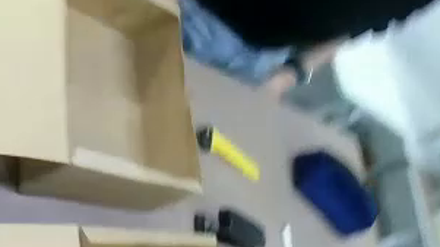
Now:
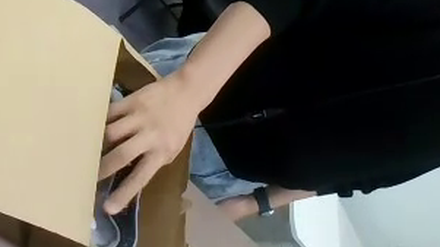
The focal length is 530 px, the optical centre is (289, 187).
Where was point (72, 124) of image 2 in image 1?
[25, 44]
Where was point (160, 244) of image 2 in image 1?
[170, 143]
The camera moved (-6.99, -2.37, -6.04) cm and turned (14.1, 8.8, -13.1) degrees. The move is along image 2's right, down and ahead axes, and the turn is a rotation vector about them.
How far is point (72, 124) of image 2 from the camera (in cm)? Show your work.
Same point in image 1: (25, 44)
Lens distortion: too large to triangulate
Depth ~ 46.0 cm
